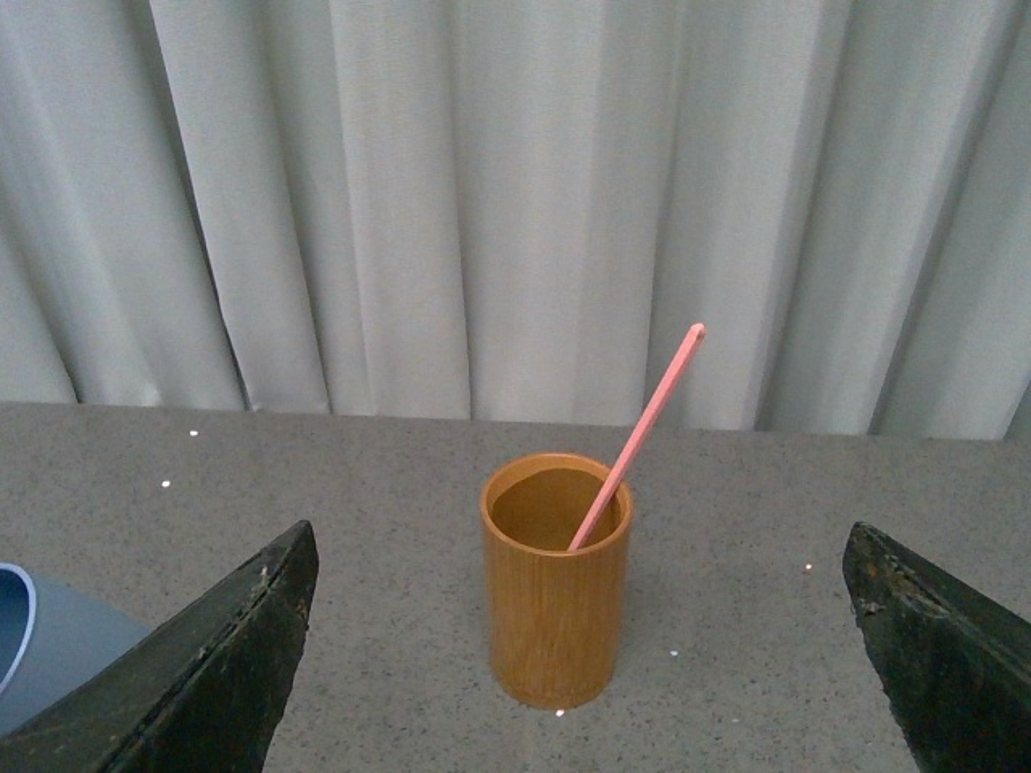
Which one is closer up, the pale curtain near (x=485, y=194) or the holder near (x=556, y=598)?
It looks like the holder is nearer.
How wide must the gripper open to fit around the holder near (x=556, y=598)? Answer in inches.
Just about 2.9 inches.
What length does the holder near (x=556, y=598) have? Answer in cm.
I'd say 14.7 centimeters.
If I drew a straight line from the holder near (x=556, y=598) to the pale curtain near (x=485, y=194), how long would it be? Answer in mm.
About 354 millimeters, straight-line.
